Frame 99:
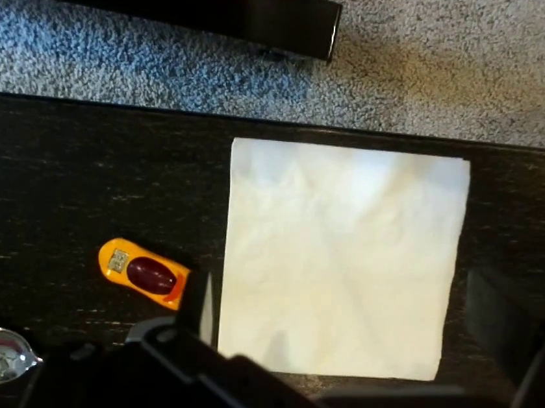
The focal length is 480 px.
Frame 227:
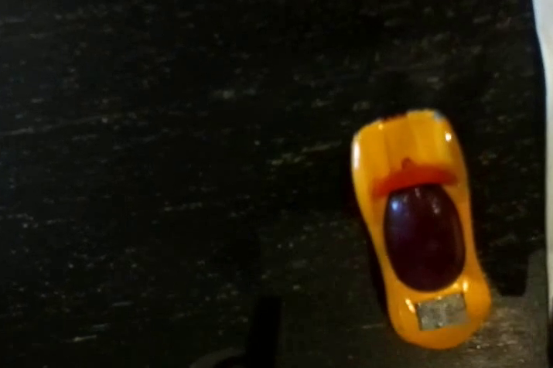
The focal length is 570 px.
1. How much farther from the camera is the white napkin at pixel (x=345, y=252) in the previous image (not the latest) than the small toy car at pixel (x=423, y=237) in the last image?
18.2 centimeters
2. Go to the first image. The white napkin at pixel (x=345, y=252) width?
16.4 centimeters
